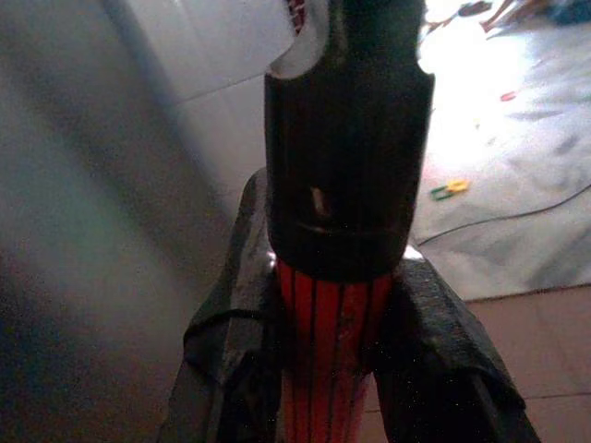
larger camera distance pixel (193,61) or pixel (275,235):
pixel (193,61)
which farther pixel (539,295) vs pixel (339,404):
pixel (539,295)
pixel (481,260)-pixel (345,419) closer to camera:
pixel (345,419)
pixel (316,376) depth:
7.4 centimetres
